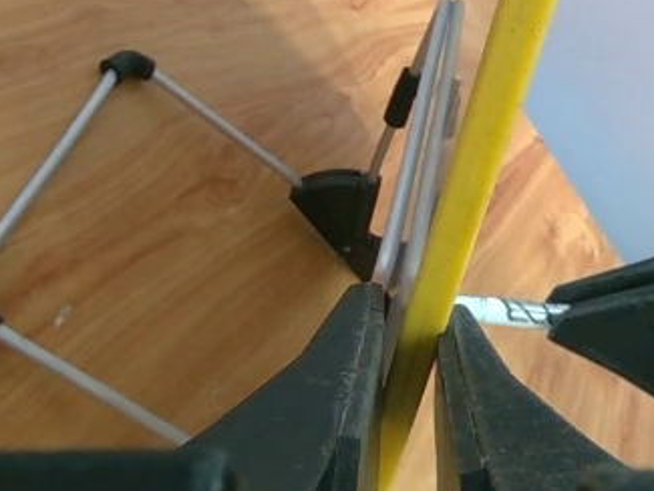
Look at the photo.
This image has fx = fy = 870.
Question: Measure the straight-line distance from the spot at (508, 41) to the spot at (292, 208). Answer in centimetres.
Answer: 32.0 cm

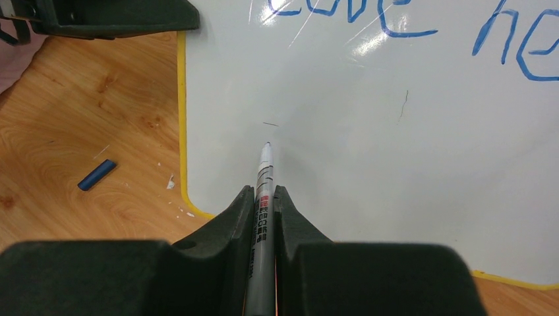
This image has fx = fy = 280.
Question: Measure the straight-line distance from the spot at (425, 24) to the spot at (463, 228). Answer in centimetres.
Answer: 16.3 cm

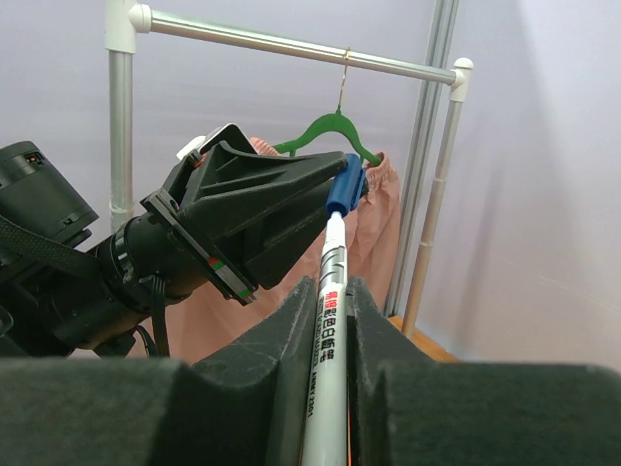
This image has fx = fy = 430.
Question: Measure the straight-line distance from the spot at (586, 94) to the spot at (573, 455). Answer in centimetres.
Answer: 75.5 cm

